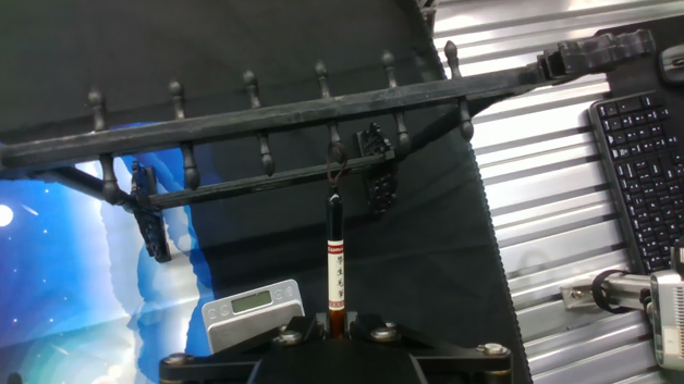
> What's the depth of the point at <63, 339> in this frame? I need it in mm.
517mm
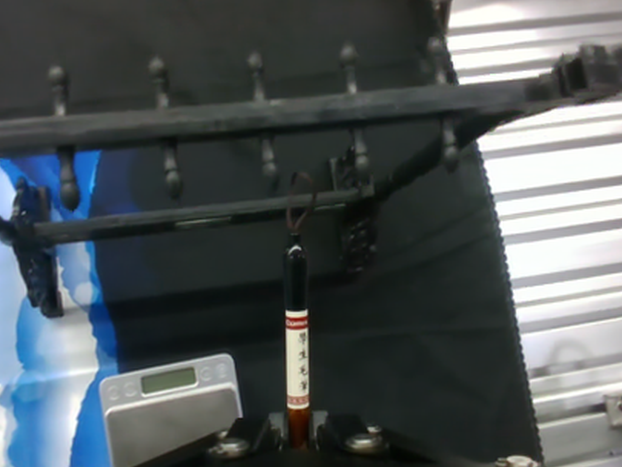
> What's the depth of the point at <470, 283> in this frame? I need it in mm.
615mm
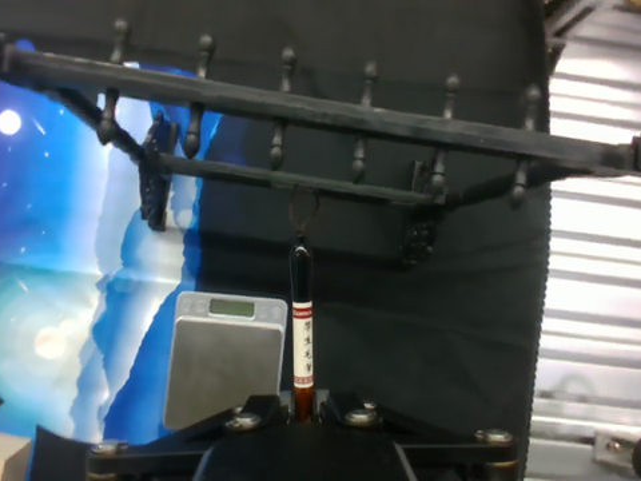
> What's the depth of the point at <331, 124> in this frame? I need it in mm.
252mm
